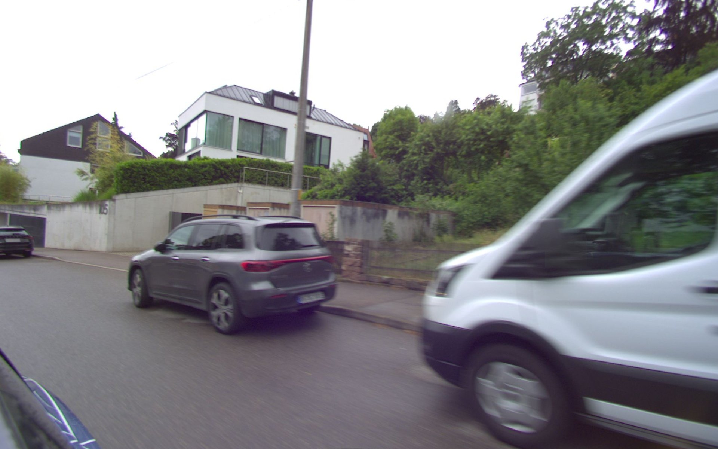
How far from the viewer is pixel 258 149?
31189 mm

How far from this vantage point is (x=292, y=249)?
519cm

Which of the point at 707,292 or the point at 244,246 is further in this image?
the point at 244,246

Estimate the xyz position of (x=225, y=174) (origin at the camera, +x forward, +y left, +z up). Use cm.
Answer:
(2364, 810, 302)

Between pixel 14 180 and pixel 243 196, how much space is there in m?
23.6

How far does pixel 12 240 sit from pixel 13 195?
20028mm

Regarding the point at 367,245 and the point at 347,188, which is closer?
the point at 367,245

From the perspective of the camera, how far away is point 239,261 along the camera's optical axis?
5086mm

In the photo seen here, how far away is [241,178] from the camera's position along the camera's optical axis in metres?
23.0

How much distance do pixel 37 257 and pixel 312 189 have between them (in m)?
14.9

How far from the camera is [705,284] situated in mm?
1889

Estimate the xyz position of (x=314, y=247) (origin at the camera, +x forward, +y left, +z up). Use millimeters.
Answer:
(5627, 588, -348)

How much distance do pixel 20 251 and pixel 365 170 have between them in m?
16.4

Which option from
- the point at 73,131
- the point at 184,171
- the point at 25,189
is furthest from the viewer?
the point at 73,131

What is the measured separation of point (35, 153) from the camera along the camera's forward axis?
1453 inches

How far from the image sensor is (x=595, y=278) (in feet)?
7.25

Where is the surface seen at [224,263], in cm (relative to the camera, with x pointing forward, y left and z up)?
(519, 179, -55)

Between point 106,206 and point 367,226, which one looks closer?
point 367,226

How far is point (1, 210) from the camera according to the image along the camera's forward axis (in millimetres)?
26528

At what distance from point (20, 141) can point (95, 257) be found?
28989mm

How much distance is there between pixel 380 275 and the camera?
9044 mm

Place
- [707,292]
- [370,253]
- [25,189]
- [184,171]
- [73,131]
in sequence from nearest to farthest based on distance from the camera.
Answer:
[707,292], [370,253], [184,171], [25,189], [73,131]

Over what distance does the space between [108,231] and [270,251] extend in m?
18.0
